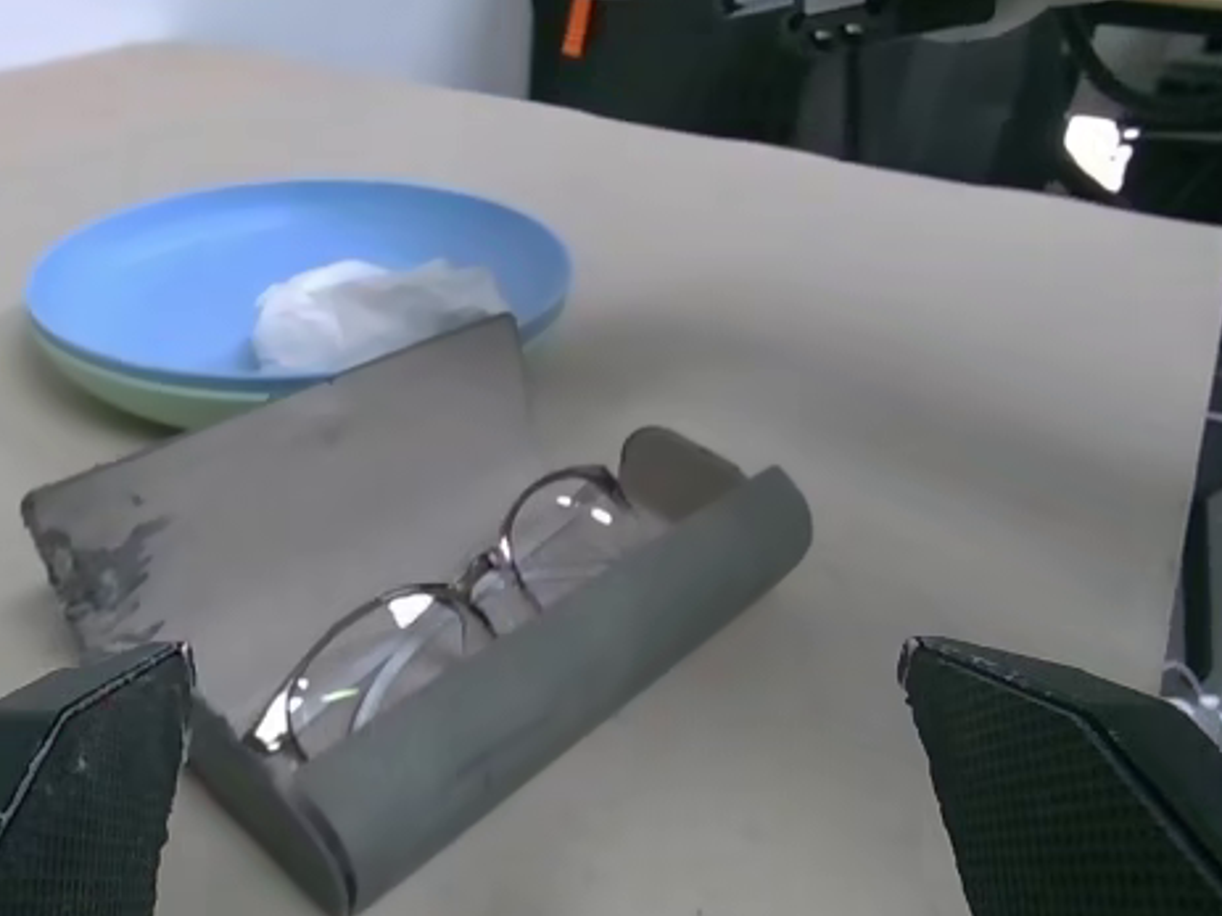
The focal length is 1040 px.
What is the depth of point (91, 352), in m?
0.31
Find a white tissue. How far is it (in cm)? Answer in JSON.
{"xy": [339, 318], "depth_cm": 31.9}
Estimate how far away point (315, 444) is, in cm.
26.5
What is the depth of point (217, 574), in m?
0.25
